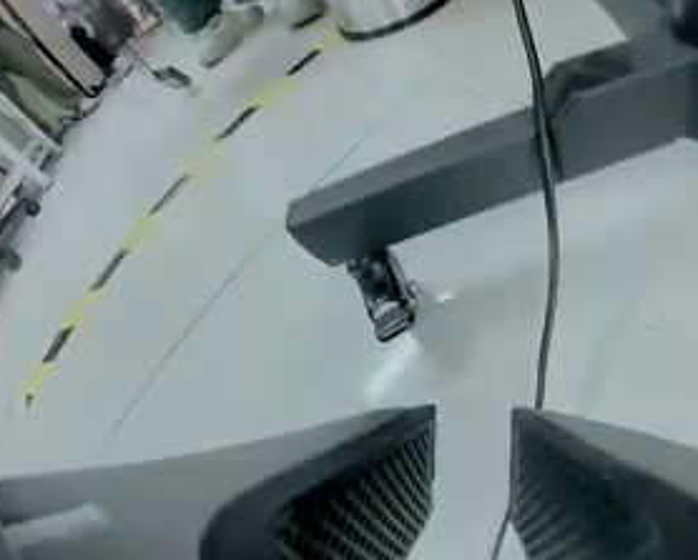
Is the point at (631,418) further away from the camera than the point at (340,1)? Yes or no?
no

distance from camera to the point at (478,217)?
308 millimeters

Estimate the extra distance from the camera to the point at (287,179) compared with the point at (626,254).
278 millimeters

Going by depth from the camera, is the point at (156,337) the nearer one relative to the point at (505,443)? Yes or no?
no

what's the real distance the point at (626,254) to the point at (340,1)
631 millimeters

